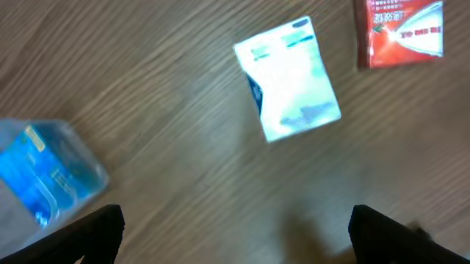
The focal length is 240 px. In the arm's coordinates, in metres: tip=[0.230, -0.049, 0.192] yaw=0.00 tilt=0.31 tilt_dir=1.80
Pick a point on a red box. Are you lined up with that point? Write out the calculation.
Red box: pixel (400, 24)
Spot straight below the gripper: (245, 138)
Offset right in the image ≈ 0.159 m
Offset up in the image ≈ 0.127 m
Image right, in the arm's axes = (cos(yaw), sin(yaw)) = (cos(0.00), sin(0.00)) = (1.000, 0.000)
Image up, in the arm's axes = (-sin(yaw), cos(yaw)) = (0.000, 1.000)
Move = offset right * image right + offset up * image up = 0.159 * (1.000, 0.000) + 0.127 * (0.000, 1.000) = (0.159, 0.127) m
Target = tip + move = (0.230, -0.049) + (0.159, 0.127) = (0.389, 0.078) m
Distance to move = sqrt(0.159^2 + 0.127^2) = 0.203 m
Lined up (within 0.02 m)? 0.203 >= 0.02, so no
